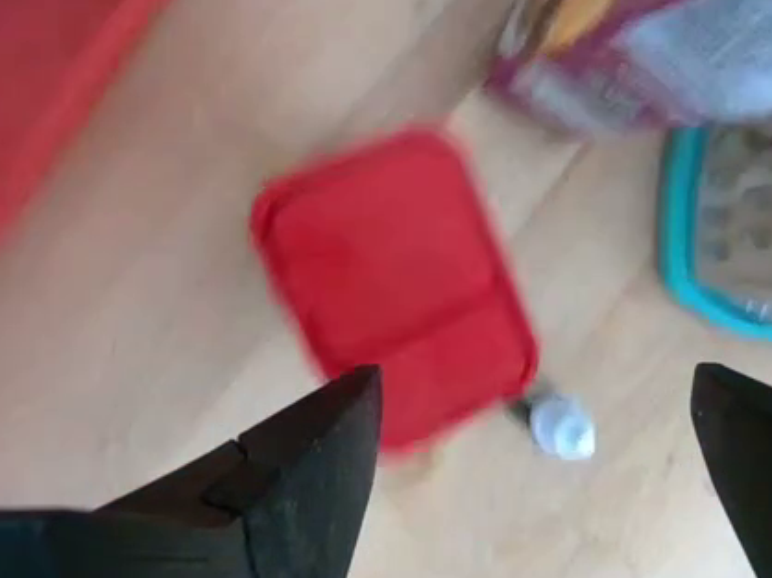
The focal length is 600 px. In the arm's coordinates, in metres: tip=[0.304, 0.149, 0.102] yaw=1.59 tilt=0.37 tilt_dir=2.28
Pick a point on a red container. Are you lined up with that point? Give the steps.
Red container: at (15, 23)
Where the gripper would land: (489, 354)
Error right in the picture ≈ -0.111 m
Error up in the picture ≈ 0.082 m
Picture right, in the arm's axes = (cos(yaw), sin(yaw)) = (cos(1.59), sin(1.59)) = (-0.019, 1.000)
Picture up, in the arm's axes = (-sin(yaw), cos(yaw)) = (-1.000, -0.019)
Move = error right × picture right + error up × picture up = -0.111 × (-0.019, 1.000) + 0.082 × (-1.000, -0.019) = (-0.080, -0.113) m
Target = tip + move = (0.304, 0.149) + (-0.080, -0.113) = (0.224, 0.036) m
Distance to move = √((-0.080)² + (-0.113)²) = 0.138 m
Lined up (within 0.02 m)? 0.138 ≥ 0.02, so no
